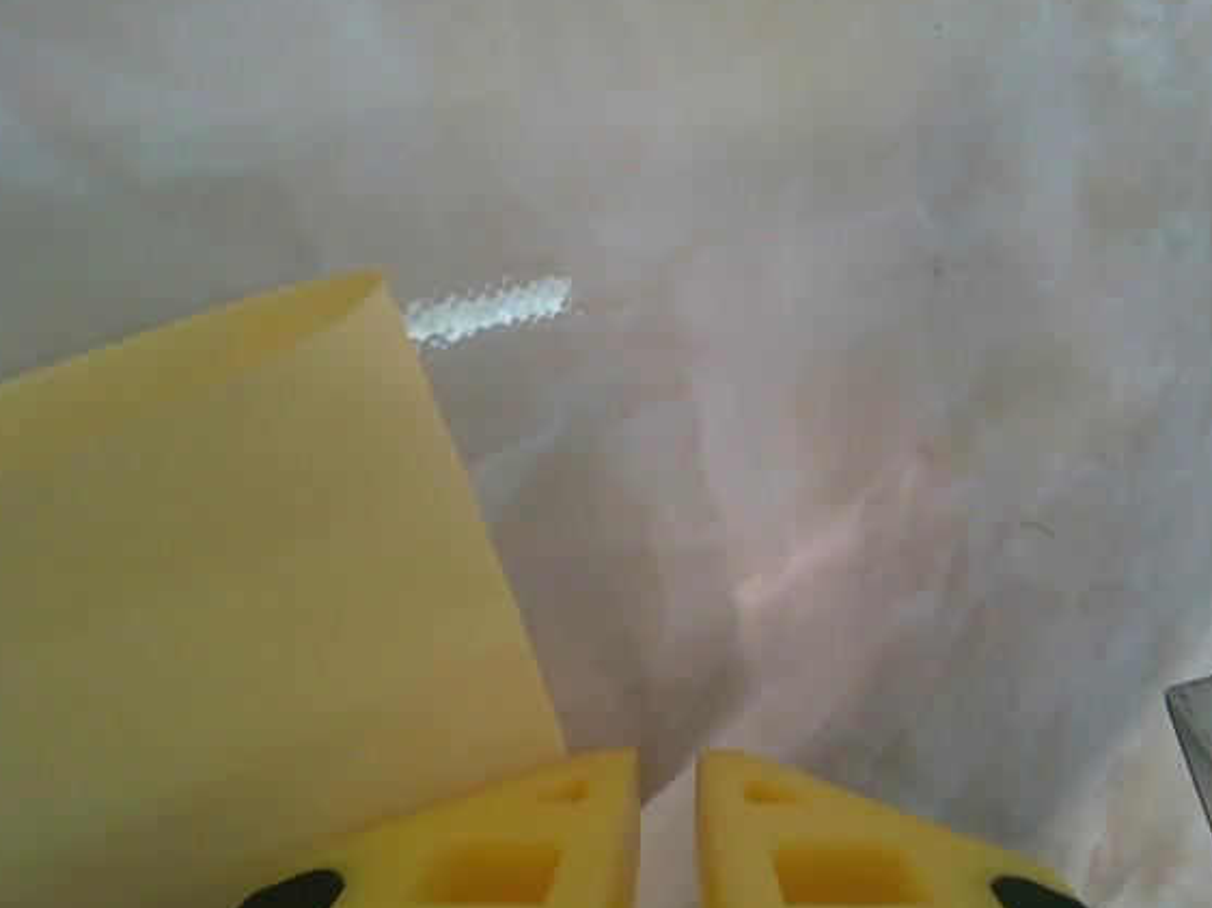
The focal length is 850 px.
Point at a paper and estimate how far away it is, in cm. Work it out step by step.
Pixel: (259, 652)
Endpoints: (98, 353), (275, 862)
Apparent span = √((275 - 98)² + (862 - 353)²) = 539 px
True span ≈ 4.2 cm
Distance from the camera = focal length × true span / apparent span = 850 × 4.2 / 539 = 6.6 cm
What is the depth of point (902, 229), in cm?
11.1
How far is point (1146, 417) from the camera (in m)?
0.17
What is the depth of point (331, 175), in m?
0.07
